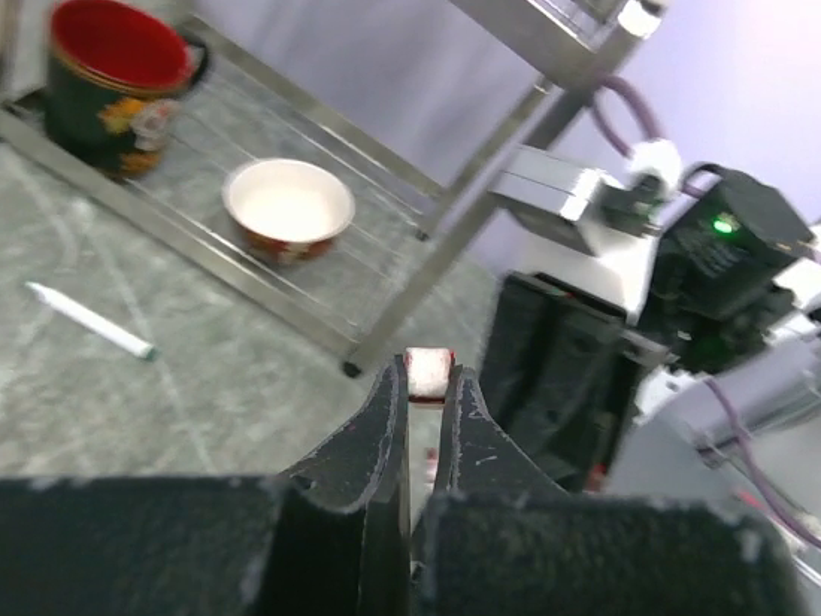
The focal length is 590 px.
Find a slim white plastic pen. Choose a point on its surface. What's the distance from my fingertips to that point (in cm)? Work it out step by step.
Where the fingertips would meet: at (437, 377), depth: about 14.9 cm
Slim white plastic pen: at (52, 297), depth: about 45.3 cm
Forward = object depth - fingertip depth = 45.3 - 14.9 = 30.4 cm
Right of the fingertips: about -31.4 cm
Down from the fingertips: about -2.6 cm
Total distance = sqrt(forward^2 + right^2 + down^2) = sqrt(30.4^2 + (-31.4)^2 + (-2.6)^2) = 43.8 cm
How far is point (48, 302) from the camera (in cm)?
45.1
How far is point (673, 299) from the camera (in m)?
0.30
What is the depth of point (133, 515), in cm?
3.3
